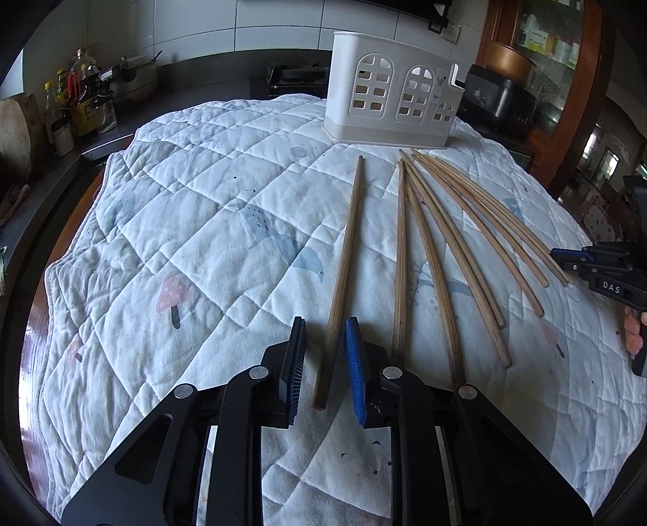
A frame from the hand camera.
Find out if the spot at 338,119 is farther than 0.2 metres from the camera yes
Estimate the camera's range to the spot at 168,101. Give it in m. Roughly is fine. 0.52 metres
The spot at 139,250 is how far from the camera, in m? Roughly is fine. 0.15 metres
In terms of distance to the camera, which is greater: the spot at 225,261 or the spot at 216,327? the spot at 225,261
